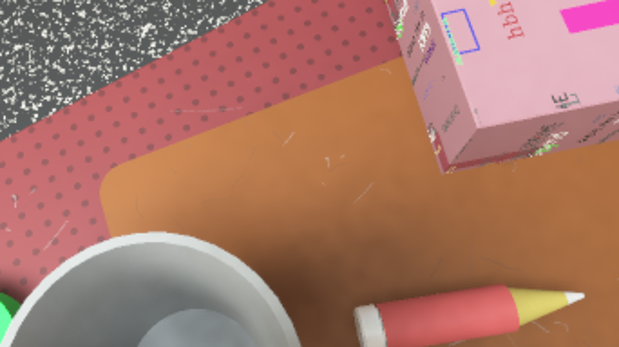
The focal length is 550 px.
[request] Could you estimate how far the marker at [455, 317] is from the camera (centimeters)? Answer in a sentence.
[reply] Relative to the camera, the marker at [455, 317] sits at a depth of 21.8 centimeters.
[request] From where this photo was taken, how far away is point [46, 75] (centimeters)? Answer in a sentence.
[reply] Along the camera's viewing axis, point [46, 75] is 114.9 centimeters out.
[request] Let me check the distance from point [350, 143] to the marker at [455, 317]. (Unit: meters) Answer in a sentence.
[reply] From point [350, 143] to the marker at [455, 317] it is 0.087 meters.
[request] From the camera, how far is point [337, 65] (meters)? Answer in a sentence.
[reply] From where the picture was taken, point [337, 65] is about 0.273 meters away.
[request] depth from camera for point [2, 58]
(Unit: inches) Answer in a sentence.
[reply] In camera coordinates, point [2, 58] has a depth of 45.7 inches.
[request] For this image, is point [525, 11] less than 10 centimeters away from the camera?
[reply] No.
